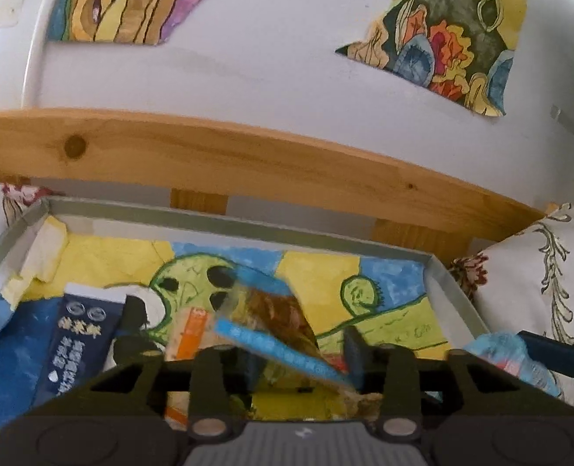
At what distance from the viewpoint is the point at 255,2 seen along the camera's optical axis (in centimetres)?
24.4

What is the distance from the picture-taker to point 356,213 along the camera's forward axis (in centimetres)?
27.4

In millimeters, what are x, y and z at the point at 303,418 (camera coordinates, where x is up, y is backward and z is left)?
(-84, -130, -7)

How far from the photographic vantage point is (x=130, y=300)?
0.191m

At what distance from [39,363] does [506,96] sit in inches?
21.04

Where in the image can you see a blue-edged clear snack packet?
(267,323)

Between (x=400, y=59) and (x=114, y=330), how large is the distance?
13.74 inches

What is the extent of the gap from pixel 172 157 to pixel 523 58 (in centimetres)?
45.3

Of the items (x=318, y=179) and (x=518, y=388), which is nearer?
(x=518, y=388)

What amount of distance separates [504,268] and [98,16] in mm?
432

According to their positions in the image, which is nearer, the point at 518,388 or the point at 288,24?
the point at 518,388

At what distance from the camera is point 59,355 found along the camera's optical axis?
13.2 cm

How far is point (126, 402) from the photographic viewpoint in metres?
0.062

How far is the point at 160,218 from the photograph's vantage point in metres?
0.234

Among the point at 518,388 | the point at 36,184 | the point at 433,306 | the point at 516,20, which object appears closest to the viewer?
the point at 518,388

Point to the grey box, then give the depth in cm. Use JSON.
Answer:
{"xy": [232, 224], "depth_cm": 24.7}

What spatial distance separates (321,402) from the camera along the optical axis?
0.139 meters

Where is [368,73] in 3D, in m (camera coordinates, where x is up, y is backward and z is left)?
(0.163, -0.292, -0.080)

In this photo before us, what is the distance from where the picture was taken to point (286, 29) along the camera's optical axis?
260mm
